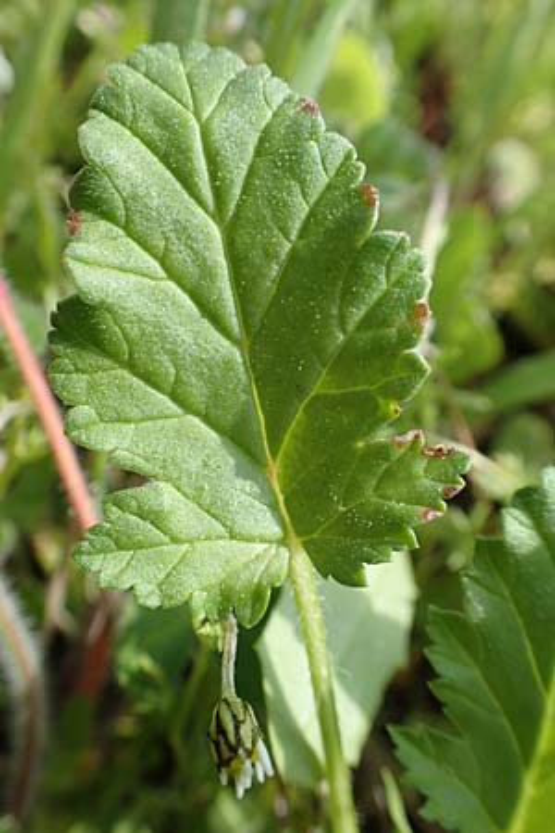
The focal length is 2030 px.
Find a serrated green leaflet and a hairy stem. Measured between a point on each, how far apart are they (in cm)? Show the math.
Serrated green leaflet: at (239, 339), depth ≈ 14.5 cm
Hairy stem: at (228, 656), depth ≈ 14.4 cm
Offset in the image plane ≈ 2.3 cm
Depth offset = 14.5 - 14.4 = 0.1 cm
Straight-line distance = √(offset in the image plane² + depth offset²) = √(2.3² + 0.1²) = 2.3 cm
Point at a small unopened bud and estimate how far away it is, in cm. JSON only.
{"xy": [237, 728], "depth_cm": 14.2}
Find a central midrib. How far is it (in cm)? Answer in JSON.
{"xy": [245, 341], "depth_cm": 14.4}
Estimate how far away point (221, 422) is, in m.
0.14
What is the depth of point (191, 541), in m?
0.14
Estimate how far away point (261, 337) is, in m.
0.14
